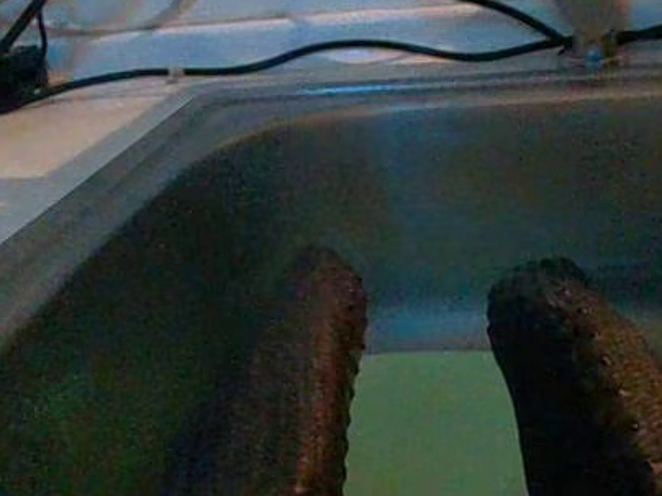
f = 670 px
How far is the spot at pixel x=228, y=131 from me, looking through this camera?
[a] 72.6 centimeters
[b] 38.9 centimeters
b
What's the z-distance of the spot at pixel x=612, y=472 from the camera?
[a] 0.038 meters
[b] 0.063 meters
b
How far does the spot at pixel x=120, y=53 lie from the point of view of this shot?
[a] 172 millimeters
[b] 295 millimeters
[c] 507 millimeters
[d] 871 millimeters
c
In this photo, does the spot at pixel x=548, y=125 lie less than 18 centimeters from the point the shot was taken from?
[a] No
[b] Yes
a
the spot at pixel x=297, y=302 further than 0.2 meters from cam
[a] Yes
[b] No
b
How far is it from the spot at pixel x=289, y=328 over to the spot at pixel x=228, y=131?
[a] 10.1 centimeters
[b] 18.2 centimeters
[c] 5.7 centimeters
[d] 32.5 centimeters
d
